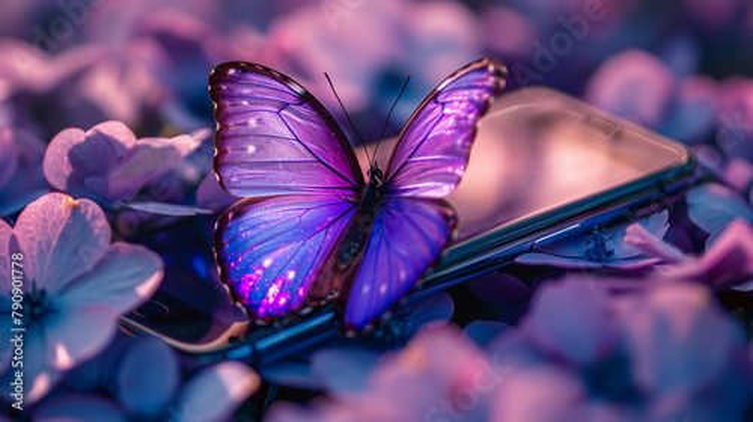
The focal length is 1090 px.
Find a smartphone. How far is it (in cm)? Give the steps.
Pixel: (493, 205)
Edge pixels: (127, 327), (673, 142)
Span in pixels = sqrt((673 - 127)^2 + (327 - 142)^2) = 576 px
Actual span: about 13.9 cm
Depth = focal length * actual span / span in pixels = 1090 * 13.9 / 576 = 26.3 cm
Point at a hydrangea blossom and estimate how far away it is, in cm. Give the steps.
Pixel: (112, 160)
Edge pixels: (44, 168), (198, 146)
Span in pixels = sqrt((198 - 44)^2 + (168 - 146)^2) = 156 px
Actual span: about 3.5 cm
Depth = focal length * actual span / span in pixels = 1090 * 3.5 / 156 = 24.5 cm
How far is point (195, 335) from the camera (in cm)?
22.7
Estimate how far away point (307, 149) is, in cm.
24.1
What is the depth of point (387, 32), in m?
0.321
